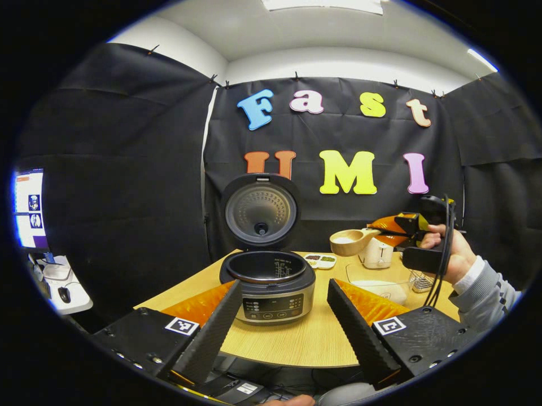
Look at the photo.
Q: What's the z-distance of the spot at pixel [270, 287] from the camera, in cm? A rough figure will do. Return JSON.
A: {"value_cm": 31}
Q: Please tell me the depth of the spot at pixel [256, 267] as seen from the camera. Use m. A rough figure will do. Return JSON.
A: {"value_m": 0.50}
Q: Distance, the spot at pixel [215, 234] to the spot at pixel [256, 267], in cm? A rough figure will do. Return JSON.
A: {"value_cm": 71}
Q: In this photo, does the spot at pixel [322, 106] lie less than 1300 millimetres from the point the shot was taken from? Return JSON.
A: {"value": true}
